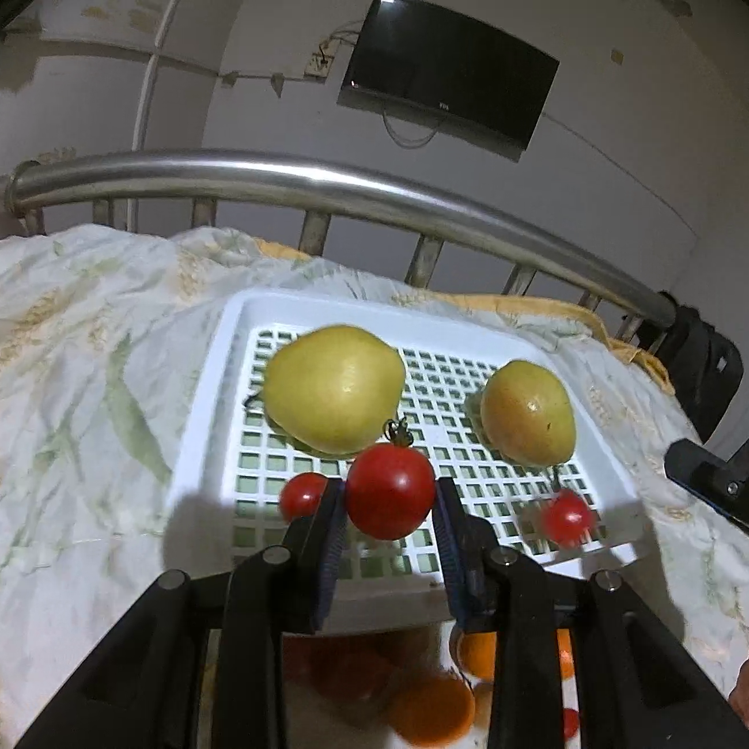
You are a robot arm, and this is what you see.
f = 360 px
How far back from the lens is the small red fruit located at column 392, row 479?
It's 10.6 cm away.
Set the gripper width for the small red fruit located at column 392, row 479: how wide is it?
3.0 cm, roughly.
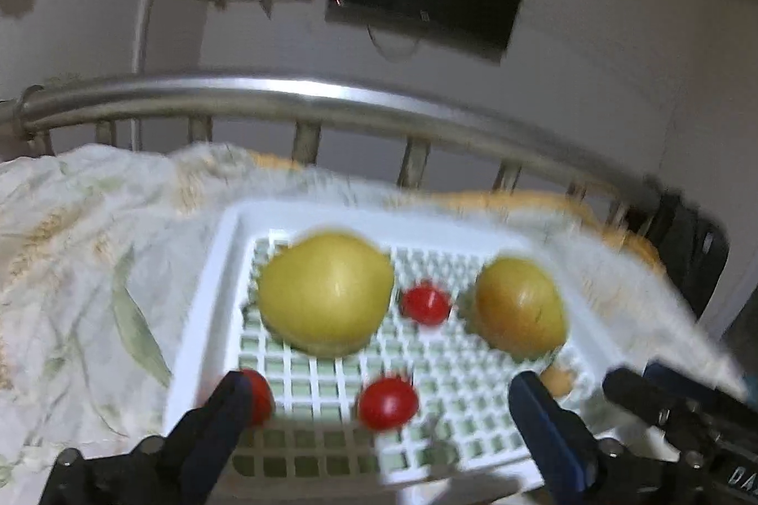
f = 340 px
How far back from the lens is the white tray?
It's 14.3 cm away.
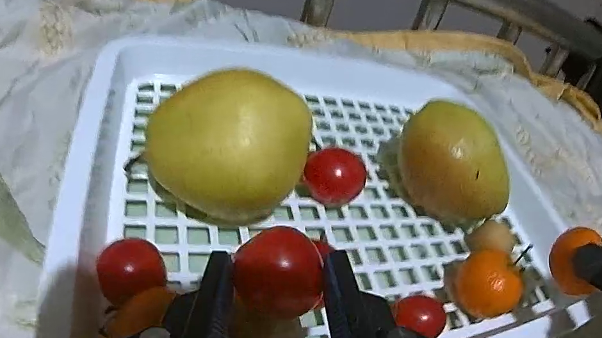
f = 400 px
How far back from the lens is the tomato located at column 333, row 172?
It's 21.2 cm away.
